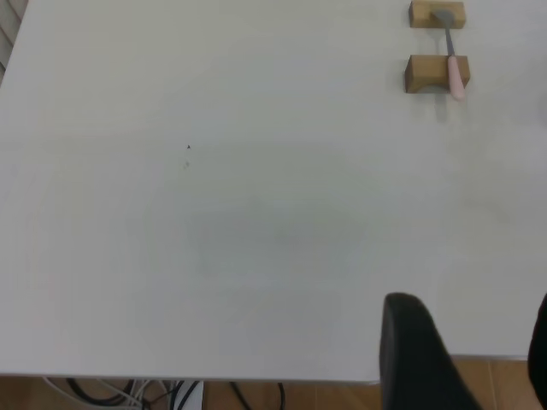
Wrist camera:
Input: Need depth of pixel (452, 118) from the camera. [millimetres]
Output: 577
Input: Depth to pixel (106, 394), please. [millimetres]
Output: 1327
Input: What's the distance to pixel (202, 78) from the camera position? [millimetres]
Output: 607
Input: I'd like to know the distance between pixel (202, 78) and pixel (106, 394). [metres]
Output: 1.008
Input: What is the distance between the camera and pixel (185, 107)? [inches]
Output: 23.2
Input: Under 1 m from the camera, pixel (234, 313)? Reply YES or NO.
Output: YES
